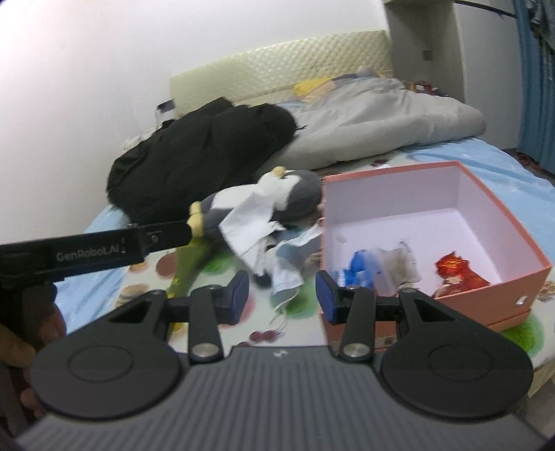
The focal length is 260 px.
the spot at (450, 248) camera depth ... 0.41 m
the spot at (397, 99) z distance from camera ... 1.13 m
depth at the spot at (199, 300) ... 0.08 m
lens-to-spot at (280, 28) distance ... 1.64 m
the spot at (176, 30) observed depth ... 1.61 m
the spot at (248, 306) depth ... 0.43 m
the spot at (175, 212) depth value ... 0.70 m
